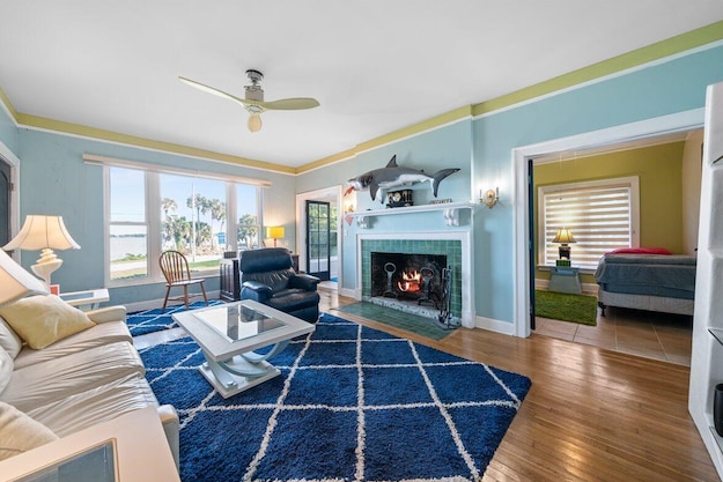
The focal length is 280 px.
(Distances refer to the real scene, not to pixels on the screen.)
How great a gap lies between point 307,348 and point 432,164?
2697 mm

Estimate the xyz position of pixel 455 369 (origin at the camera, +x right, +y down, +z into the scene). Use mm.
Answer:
(781, 1070, 2363)

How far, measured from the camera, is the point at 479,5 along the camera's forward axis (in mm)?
1866

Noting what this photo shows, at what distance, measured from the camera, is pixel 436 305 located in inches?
151

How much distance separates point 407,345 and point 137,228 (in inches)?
170

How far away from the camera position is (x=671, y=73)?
7.43 ft

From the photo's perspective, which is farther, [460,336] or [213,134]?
[213,134]

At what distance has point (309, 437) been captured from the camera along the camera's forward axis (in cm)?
161

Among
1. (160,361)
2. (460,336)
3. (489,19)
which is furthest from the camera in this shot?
(460,336)

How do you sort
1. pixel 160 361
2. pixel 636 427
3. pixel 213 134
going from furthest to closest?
pixel 213 134
pixel 160 361
pixel 636 427

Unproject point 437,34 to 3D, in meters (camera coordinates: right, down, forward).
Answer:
(0.57, -1.56, 2.12)

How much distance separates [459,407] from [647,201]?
17.1 ft

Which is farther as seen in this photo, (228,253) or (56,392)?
(228,253)

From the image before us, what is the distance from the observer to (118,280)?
4.11 meters

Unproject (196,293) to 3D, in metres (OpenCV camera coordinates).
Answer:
(-2.81, 0.88, 4.79)

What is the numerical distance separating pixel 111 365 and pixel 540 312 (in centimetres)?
452

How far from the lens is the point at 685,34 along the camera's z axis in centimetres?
219

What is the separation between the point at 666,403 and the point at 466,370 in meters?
1.24

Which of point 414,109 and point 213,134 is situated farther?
point 213,134

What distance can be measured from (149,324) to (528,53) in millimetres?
4949

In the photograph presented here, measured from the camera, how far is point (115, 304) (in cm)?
405

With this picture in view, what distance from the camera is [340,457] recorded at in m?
1.48

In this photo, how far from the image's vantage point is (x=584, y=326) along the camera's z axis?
3.35 meters
